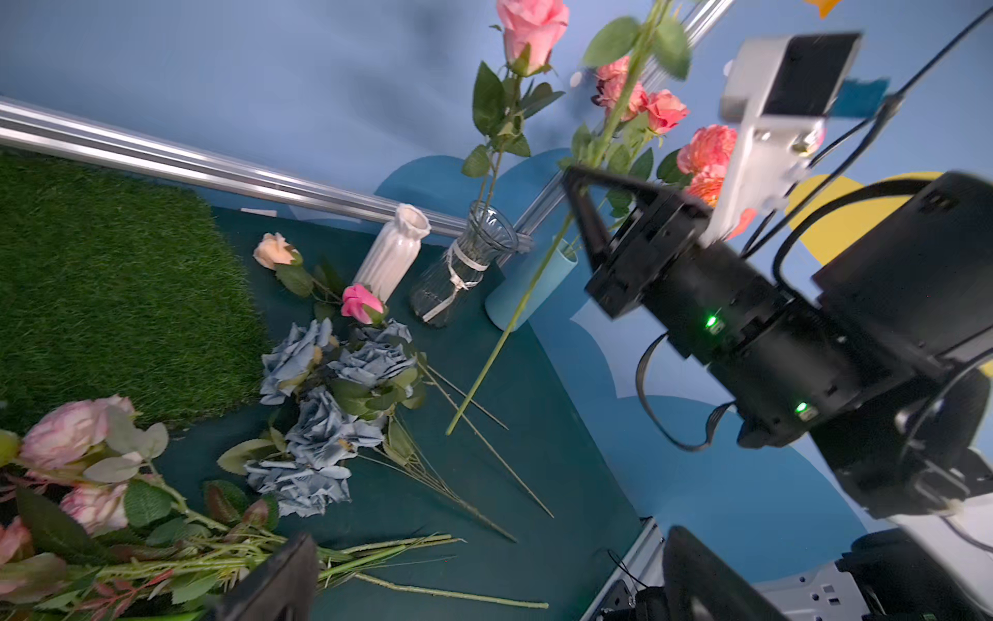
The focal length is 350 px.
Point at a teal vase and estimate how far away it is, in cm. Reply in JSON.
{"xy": [505, 298], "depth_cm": 72.9}
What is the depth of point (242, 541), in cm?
30.9
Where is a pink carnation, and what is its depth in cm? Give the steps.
Position in the image: (708, 149)
Edges: (702, 128), (710, 165)
Apparent size = sqrt((710 - 702)^2 + (165 - 128)^2) = 38 px
Actual size ≈ 4.3 cm
Distance = focal length * actual size / apparent size = 350 * 4.3 / 38 = 39.6 cm
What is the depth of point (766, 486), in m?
0.642
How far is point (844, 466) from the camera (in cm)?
17.2
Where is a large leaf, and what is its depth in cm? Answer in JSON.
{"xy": [88, 552], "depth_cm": 23.3}
